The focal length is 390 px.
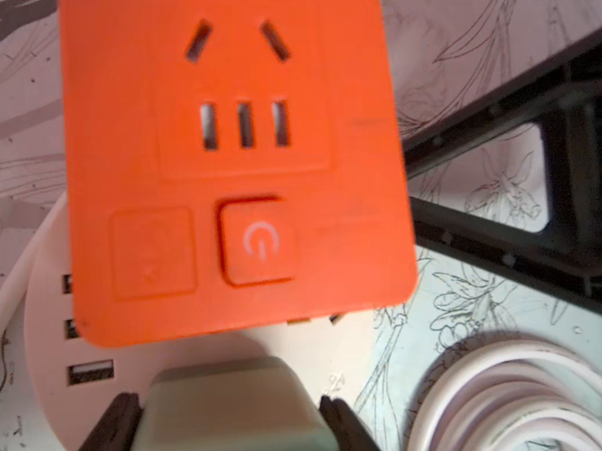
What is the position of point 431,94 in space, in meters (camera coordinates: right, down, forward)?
(0.058, -0.057, 0.188)

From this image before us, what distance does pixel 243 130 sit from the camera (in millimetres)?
70

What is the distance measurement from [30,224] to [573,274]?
0.520ft

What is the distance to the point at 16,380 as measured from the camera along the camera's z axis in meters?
0.12

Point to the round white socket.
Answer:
(55,381)

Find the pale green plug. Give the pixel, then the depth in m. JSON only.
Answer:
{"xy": [224, 446], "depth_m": 0.069}

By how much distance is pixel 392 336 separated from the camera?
173 millimetres

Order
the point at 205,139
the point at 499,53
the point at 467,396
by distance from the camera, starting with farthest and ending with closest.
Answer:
the point at 499,53
the point at 467,396
the point at 205,139

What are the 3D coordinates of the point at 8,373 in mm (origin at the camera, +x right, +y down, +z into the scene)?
(-97, 47, 118)

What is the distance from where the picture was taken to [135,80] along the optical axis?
0.209 ft

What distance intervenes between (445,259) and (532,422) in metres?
0.07

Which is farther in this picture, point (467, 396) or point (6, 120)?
point (467, 396)

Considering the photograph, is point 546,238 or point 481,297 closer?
point 546,238

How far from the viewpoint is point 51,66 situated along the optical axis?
127mm

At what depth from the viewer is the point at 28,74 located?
0.405 ft

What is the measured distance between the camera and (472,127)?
0.409 ft

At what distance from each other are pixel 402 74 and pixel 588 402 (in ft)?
0.53

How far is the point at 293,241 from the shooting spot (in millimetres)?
70
